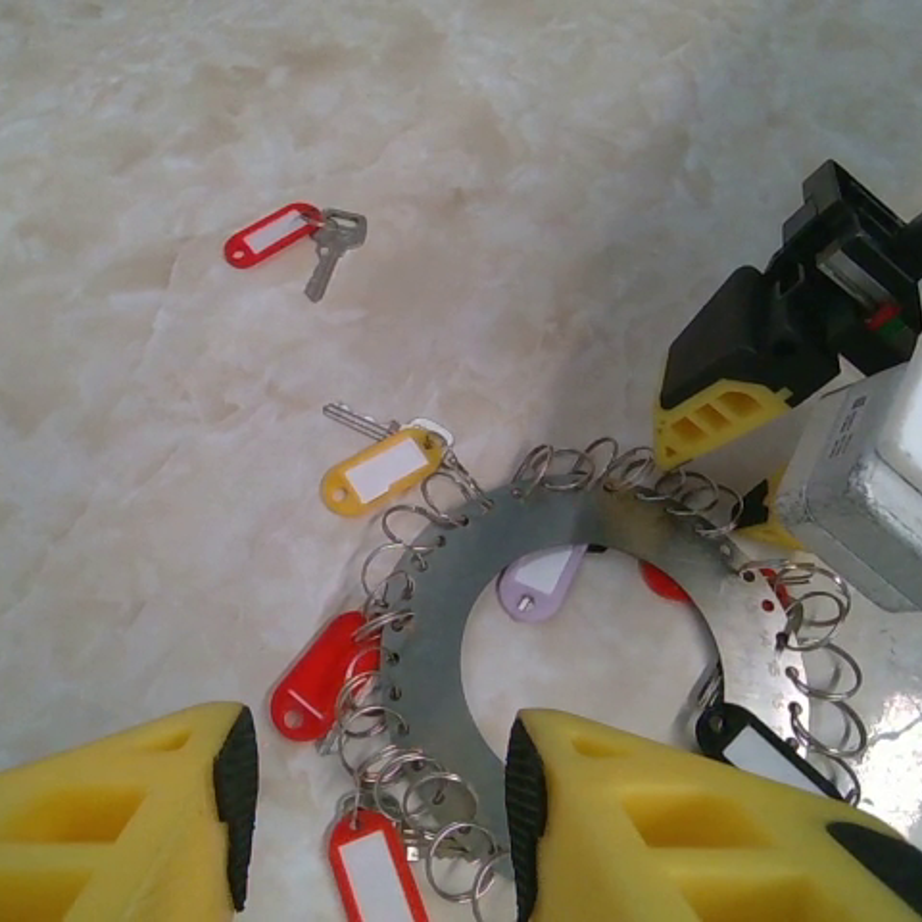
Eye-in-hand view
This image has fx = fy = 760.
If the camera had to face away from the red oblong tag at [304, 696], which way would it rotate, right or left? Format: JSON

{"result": "right"}

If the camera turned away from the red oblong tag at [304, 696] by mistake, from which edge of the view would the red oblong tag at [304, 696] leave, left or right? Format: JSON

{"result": "left"}

